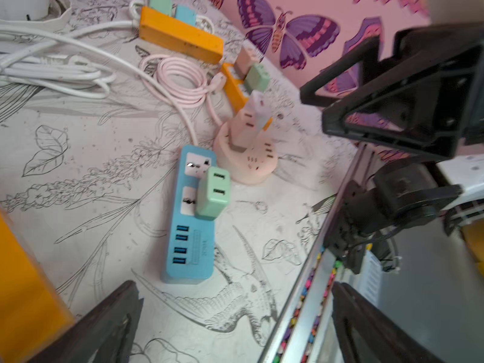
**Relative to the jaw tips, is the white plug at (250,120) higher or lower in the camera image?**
The white plug at (250,120) is higher in the camera image.

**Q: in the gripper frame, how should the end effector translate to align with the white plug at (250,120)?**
Correction is 1.7cm right and 2.7cm up.

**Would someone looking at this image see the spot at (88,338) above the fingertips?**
No.

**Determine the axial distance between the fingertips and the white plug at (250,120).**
Around 22.5cm forward.

